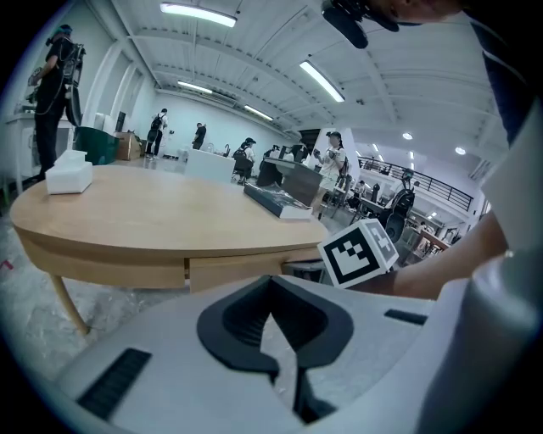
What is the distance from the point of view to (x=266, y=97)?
325.9 centimetres

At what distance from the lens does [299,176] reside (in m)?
1.333

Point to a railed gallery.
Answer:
[442, 183]

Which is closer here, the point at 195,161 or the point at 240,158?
the point at 195,161

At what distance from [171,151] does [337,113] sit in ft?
19.107

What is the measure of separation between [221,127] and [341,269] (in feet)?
18.187

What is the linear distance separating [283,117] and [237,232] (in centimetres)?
527.1

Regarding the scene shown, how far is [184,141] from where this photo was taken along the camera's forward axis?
3921mm

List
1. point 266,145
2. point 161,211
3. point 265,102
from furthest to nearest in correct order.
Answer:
point 266,145 > point 265,102 > point 161,211

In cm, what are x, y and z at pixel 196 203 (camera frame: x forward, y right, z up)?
(28.7, -18.0, 2.9)

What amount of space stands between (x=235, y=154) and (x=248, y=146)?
1.264ft

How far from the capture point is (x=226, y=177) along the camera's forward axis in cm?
204.1

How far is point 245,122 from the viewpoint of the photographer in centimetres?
429.4

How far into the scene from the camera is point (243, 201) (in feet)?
1.397

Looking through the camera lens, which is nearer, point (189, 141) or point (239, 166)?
point (239, 166)

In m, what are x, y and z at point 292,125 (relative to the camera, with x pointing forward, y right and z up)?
(4.538, 0.880, 3.602)

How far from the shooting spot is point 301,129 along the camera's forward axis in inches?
168.95

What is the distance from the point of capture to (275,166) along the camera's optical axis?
1860mm
